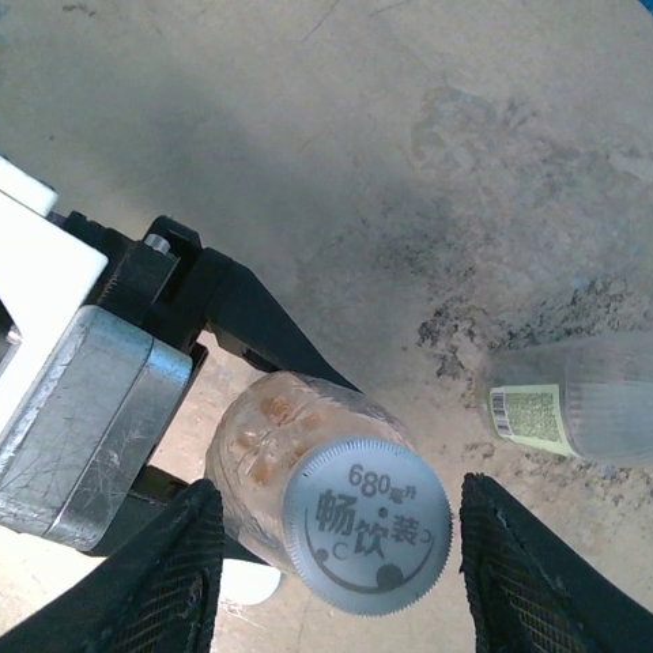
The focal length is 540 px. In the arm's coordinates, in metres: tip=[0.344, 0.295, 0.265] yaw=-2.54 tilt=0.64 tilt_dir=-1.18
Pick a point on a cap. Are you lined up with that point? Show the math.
Cap: at (366, 506)
Going straight down, the gripper lands at: (343, 505)
Offset right in the image ≈ 0.003 m
Offset up in the image ≈ 0.002 m
Image right, in the arm's axes = (cos(yaw), sin(yaw)) = (cos(-2.54), sin(-2.54)) = (-0.824, -0.566)
Image up, in the arm's axes = (-sin(yaw), cos(yaw)) = (0.566, -0.824)
Move = offset right × image right + offset up × image up = 0.003 × (-0.824, -0.566) + 0.002 × (0.566, -0.824) = (-0.001, -0.003) m
Goal = tip + move = (0.344, 0.295) + (-0.001, -0.003) = (0.343, 0.292) m
Length of the move = √((-0.001)² + (-0.003)²) = 0.003 m
Lined up (within 0.02 m)? 0.003 < 0.02, so yes
